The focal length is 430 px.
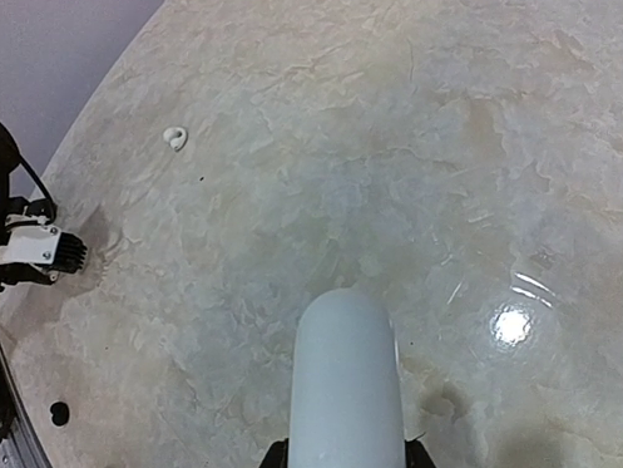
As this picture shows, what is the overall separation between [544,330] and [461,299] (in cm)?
5.3

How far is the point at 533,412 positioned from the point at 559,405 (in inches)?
0.61

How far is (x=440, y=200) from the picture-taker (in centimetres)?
27.0

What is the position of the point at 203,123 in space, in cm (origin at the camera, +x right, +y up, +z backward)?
(-10.9, 11.0, -41.2)

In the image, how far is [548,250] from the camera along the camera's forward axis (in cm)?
22.6

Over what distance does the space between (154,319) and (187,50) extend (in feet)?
1.09

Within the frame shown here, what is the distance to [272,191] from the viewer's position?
33.8 cm

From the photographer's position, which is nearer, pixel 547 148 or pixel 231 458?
pixel 547 148

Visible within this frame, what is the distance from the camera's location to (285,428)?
0.26 m

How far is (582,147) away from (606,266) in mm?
81

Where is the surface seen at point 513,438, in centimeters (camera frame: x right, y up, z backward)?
(11.0, -11.3, -19.9)

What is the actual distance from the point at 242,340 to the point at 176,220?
13.9cm

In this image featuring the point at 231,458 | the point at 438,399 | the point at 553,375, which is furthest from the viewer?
the point at 231,458

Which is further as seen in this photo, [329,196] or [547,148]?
[329,196]

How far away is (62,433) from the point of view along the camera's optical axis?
14.38 inches

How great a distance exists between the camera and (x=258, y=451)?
10.46 inches

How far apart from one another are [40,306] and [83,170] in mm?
183

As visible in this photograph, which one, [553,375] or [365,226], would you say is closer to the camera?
[553,375]

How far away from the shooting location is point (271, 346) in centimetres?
29.0

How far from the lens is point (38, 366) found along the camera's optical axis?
420mm

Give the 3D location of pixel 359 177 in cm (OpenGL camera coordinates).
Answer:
(3.4, 4.1, -30.5)

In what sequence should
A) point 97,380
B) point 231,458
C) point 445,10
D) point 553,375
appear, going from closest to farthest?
point 553,375, point 231,458, point 445,10, point 97,380

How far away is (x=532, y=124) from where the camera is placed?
0.26m
